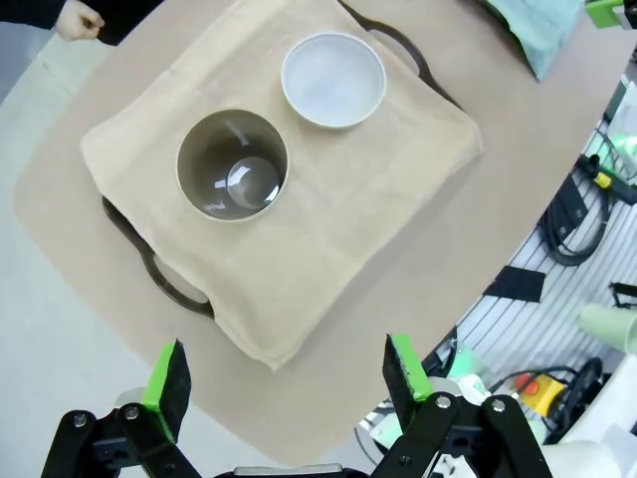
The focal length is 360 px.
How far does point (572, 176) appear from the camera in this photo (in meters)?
0.591

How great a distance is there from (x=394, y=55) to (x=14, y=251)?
1652mm

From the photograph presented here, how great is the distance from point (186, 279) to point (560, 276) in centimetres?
69.0

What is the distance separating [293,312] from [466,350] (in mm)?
372

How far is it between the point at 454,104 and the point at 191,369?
1.606ft

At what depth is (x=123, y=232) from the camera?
1.303 feet

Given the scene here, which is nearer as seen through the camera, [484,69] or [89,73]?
[484,69]

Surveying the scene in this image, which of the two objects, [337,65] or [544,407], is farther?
[544,407]

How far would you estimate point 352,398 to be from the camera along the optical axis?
17.78 inches

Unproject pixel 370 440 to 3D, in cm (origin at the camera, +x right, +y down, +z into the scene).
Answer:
(11.0, 35.8, 59.6)

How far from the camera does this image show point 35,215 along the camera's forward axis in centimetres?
40.3

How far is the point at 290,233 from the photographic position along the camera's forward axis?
1.390ft

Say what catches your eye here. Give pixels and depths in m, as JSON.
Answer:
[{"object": "tan mat", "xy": [349, 213], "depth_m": 0.424}]

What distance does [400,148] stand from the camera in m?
0.418

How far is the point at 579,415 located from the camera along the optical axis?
24.80 inches

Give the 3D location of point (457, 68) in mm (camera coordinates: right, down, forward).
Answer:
(200, -244, 427)

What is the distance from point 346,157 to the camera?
1.372 feet
